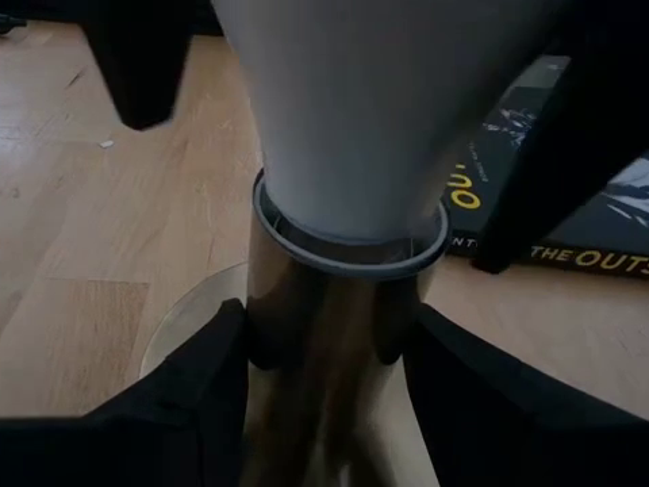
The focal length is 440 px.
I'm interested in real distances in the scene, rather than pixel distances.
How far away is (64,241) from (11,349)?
0.167 ft

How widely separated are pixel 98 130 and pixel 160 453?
228 millimetres

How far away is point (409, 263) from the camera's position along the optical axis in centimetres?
7.5

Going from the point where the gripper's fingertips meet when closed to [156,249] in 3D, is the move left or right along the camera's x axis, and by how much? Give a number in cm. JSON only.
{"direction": "left", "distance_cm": 6.8}

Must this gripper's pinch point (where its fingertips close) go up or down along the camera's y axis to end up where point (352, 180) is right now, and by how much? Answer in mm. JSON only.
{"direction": "up", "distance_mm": 28}

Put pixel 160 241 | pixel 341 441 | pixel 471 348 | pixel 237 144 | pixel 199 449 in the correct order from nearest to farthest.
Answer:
pixel 199 449 → pixel 471 348 → pixel 341 441 → pixel 160 241 → pixel 237 144

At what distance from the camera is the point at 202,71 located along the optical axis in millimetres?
305

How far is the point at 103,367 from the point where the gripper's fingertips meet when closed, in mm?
74

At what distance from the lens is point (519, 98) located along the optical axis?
0.287m

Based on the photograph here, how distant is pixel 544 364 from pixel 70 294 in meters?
0.169

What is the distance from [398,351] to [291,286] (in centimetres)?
3.3

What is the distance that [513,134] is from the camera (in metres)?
0.251

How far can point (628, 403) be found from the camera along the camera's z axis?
15.5cm

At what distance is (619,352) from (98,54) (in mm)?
193

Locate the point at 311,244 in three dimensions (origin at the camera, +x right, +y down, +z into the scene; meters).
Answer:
(-0.002, 0.000, 0.072)

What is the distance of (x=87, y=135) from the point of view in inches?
8.74

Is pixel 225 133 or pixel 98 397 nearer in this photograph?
pixel 98 397

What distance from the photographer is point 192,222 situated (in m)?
0.186

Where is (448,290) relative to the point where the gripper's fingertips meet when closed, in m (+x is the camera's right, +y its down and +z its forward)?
(0.049, -0.001, 0.070)

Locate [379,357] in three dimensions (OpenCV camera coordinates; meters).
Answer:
(0.011, 0.023, 0.090)

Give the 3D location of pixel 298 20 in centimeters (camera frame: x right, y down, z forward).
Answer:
(-0.3, -2.3, 4.5)

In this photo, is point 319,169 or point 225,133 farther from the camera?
point 225,133

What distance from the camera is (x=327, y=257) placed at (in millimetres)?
72

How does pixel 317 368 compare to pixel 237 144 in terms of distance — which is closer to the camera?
pixel 317 368

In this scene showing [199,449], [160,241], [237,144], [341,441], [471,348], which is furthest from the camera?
[237,144]

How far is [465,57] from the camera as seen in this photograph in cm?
4.7
